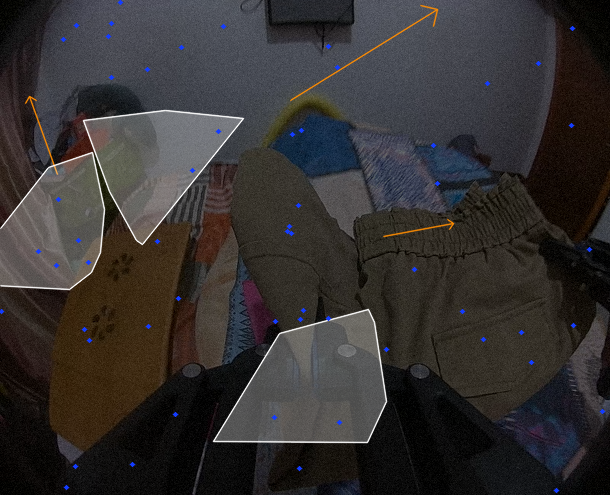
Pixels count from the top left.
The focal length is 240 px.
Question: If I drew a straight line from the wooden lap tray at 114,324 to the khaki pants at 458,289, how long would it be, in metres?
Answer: 0.49

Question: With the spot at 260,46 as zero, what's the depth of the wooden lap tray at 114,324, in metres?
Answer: -0.52

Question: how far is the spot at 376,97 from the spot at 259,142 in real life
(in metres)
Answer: 0.71

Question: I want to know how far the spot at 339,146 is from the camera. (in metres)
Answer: 0.46

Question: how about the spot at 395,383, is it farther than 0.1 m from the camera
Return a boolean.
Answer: false

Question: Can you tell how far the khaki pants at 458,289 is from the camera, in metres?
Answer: 0.16

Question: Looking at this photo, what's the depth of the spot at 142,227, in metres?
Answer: 0.51

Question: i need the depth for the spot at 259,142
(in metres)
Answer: 1.20

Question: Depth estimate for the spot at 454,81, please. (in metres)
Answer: 0.97

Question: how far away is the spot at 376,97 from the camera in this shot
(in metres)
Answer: 1.08

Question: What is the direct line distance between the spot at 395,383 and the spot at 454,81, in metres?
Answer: 1.66

